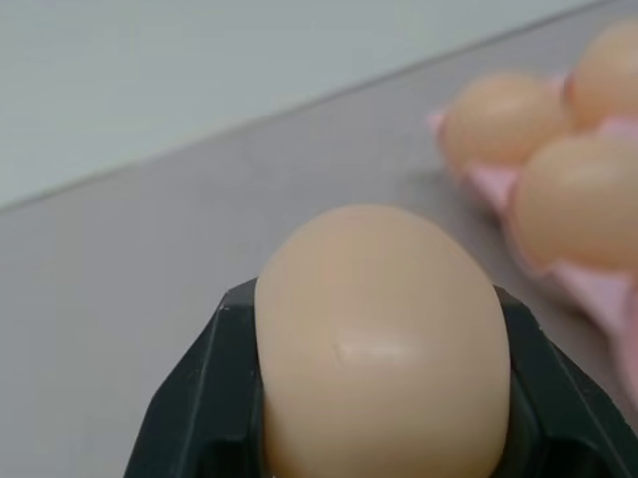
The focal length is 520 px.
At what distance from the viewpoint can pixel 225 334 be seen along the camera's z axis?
0.242 feet

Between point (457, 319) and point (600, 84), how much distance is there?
14.0 cm

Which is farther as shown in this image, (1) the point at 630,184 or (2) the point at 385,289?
(1) the point at 630,184

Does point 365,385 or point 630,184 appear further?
point 630,184

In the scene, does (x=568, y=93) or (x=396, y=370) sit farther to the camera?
(x=568, y=93)

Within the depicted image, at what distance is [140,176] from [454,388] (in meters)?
0.19

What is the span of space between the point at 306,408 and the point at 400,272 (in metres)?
0.02

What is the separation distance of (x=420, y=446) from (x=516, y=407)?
0.046 feet

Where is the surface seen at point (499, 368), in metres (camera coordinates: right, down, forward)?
(0.024, 0.017, 0.067)

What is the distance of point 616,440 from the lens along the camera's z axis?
62 millimetres

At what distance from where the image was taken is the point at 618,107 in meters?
0.17

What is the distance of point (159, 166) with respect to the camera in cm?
22.7

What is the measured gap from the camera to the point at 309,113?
0.25m

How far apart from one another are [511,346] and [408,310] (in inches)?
0.71

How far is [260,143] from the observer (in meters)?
0.23

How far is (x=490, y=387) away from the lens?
0.07m

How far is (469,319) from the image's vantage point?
70 millimetres

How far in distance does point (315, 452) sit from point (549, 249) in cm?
9.0

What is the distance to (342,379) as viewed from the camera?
2.48 inches

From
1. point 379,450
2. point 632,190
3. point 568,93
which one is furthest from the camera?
point 568,93

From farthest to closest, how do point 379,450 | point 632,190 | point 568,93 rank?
point 568,93 > point 632,190 > point 379,450

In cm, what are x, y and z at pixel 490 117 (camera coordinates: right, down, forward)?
(5.1, -3.6, 15.7)

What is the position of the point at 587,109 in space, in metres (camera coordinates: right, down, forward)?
(0.088, -0.043, 0.174)
